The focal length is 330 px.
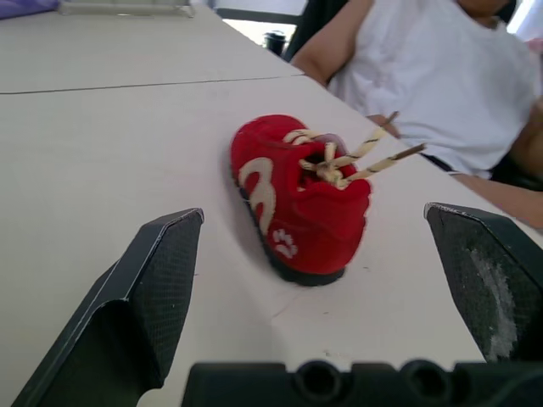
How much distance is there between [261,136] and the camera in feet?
0.793

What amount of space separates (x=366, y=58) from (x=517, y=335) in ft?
2.636

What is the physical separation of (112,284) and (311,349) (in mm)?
142

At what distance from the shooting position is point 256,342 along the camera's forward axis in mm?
174

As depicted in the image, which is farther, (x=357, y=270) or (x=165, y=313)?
(x=357, y=270)

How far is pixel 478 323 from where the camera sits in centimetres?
7.6

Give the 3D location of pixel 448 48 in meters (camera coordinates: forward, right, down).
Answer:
(0.728, 0.385, -0.349)

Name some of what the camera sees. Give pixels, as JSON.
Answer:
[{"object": "worktop", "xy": [102, 143]}]

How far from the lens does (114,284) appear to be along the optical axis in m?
0.061

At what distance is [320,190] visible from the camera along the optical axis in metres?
0.173

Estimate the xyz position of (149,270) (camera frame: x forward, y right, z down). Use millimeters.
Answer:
(66, -25, 13)

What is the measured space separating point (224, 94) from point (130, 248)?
1.146ft

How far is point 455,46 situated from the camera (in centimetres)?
72.9

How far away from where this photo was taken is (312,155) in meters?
0.202

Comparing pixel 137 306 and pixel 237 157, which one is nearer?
pixel 137 306

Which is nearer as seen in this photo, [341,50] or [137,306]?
[137,306]

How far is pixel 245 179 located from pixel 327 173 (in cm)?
6.7

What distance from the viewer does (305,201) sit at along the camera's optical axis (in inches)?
7.00
